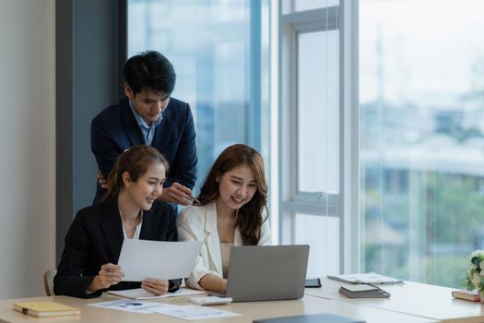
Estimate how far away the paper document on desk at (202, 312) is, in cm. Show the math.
Opposite edges: (153, 311), (240, 315)
Actual span ≈ 31.9 cm
Span in the image = √((240 − 153)² + (315 − 311)²) = 87 px
Focal length ≈ 890 px
Depth = focal length × actual span ÷ span in the image = 890 × 31.9 ÷ 87 = 326.3 cm
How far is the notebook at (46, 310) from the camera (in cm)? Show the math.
Opposite edges: (14, 309), (78, 309)
Actual span ≈ 22.8 cm
Span in the image = 78 − 14 = 64 px
Depth = focal length × actual span ÷ span in the image = 890 × 22.8 ÷ 64 = 317.1 cm
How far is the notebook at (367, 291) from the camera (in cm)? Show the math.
Opposite edges: (339, 292), (388, 292)
Actual span ≈ 20.7 cm
Span in the image = 388 − 339 = 49 px
Depth = focal length × actual span ÷ span in the image = 890 × 20.7 ÷ 49 = 376.0 cm
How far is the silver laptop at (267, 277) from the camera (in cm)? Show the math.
Opposite edges: (227, 273), (306, 272)
Actual span ≈ 31.4 cm
Span in the image = √((306 − 227)² + (273 − 272)²) = 79 px
Depth = focal length × actual span ÷ span in the image = 890 × 31.4 ÷ 79 = 353.7 cm
